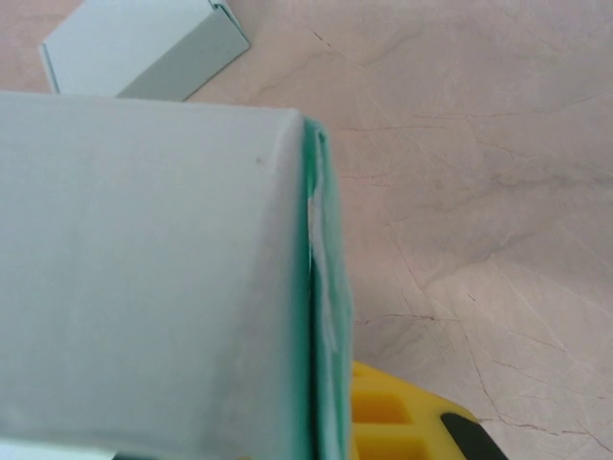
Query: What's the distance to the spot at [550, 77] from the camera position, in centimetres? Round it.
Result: About 20 cm.
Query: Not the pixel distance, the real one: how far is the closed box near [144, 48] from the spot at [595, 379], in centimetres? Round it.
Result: Straight line: 33 cm.
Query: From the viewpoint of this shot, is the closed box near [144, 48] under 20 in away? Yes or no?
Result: yes
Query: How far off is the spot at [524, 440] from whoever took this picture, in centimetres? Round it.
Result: About 18 cm from the camera.
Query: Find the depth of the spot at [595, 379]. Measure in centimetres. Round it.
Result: About 17 cm.
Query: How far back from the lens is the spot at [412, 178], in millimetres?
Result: Around 222 mm.
